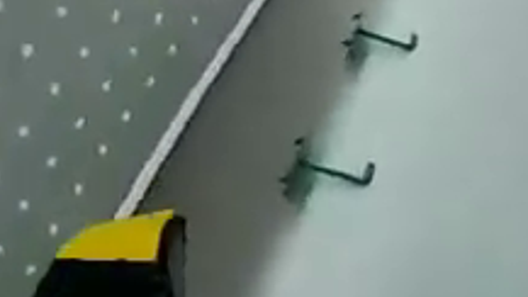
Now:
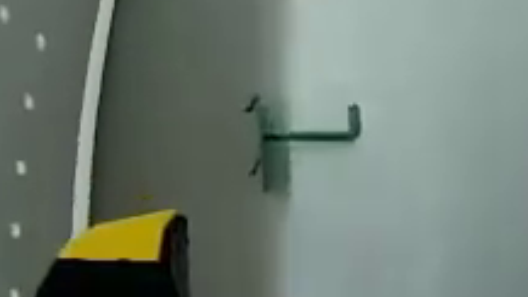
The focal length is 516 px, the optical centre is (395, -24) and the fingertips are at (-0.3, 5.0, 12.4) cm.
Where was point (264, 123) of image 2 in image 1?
[302, 154]
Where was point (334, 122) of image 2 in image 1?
[354, 169]
